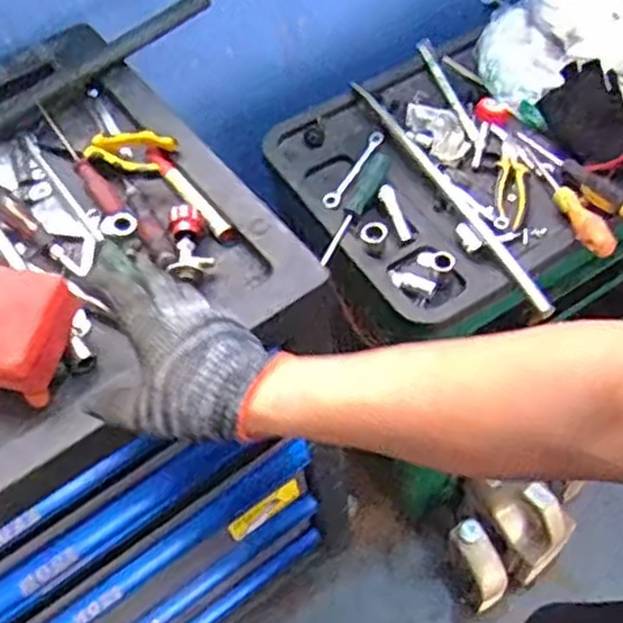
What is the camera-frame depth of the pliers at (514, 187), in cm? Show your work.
Opposite edges: (512, 144), (510, 231)
Actual size across the line of sight ≈ 11.2 cm
Apparent size = √((512 − 510)² + (231 − 144)²) = 87 px
Focal length ≈ 770 px
Distance = focal length × actual size / apparent size = 770 × 11.2 / 87 = 99.1 cm
